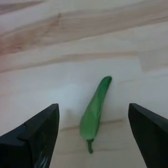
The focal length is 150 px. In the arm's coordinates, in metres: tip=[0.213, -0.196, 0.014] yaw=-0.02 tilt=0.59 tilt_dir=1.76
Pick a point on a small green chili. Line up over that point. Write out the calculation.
Small green chili: pixel (99, 95)
Where the gripper would land: (95, 111)
Gap right in the image ≈ 0.004 m
Gap up in the image ≈ 0.012 m
Image right, in the arm's axes = (cos(yaw), sin(yaw)) = (cos(-0.02), sin(-0.02)) = (1.000, -0.020)
Image up, in the arm's axes = (-sin(yaw), cos(yaw)) = (0.020, 1.000)
Move = gap right × image right + gap up × image up = 0.004 × (1.000, -0.020) + 0.012 × (0.020, 1.000) = (0.004, 0.012) m
Target = tip + move = (0.213, -0.196) + (0.004, 0.012) = (0.217, -0.184) m
Length of the move = √(0.004² + 0.012²) = 0.013 m
Lined up to begin with (within 0.02 m)? 0.013 < 0.02, so yes
